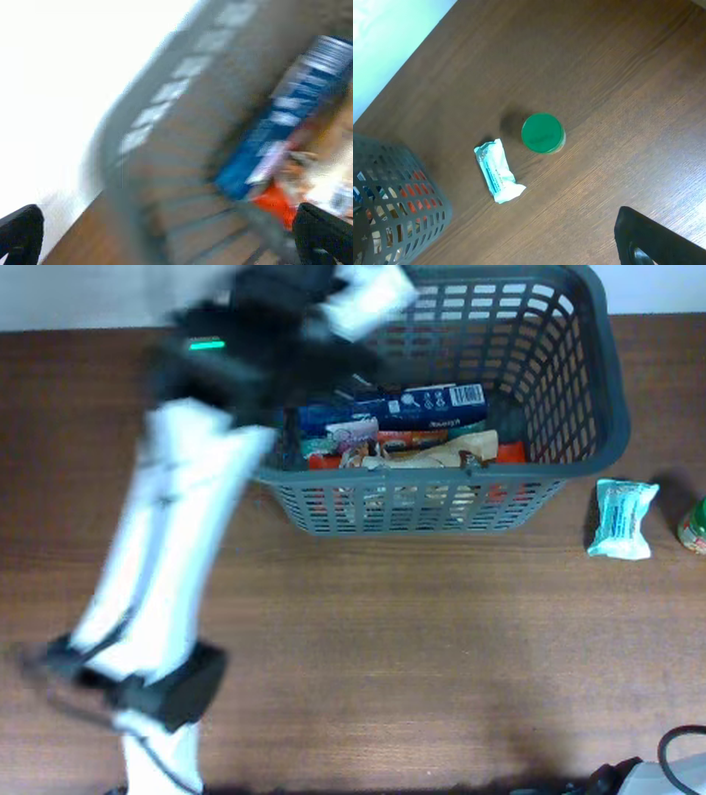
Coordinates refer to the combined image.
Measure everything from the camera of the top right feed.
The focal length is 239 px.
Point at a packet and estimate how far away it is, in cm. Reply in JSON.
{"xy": [498, 171], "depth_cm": 45.2}
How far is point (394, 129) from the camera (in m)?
0.61
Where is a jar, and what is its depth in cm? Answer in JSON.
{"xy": [542, 133], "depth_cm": 38.9}
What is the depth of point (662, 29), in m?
0.42
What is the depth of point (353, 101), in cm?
60.3
